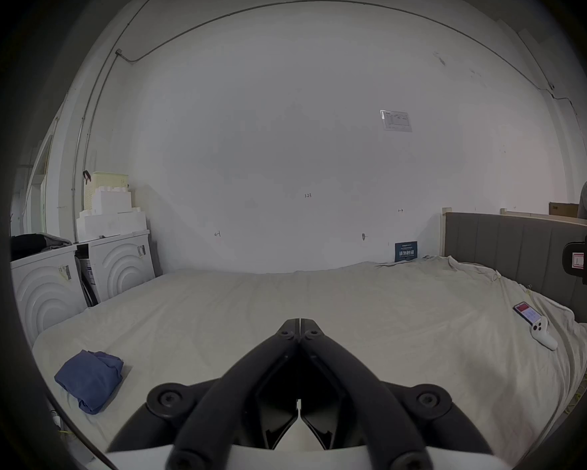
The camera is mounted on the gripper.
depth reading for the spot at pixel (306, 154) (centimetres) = 113
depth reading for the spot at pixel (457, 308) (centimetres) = 44
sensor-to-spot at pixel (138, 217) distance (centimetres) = 114
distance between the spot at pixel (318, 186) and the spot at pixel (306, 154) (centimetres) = 22
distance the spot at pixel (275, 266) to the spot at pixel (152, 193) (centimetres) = 121
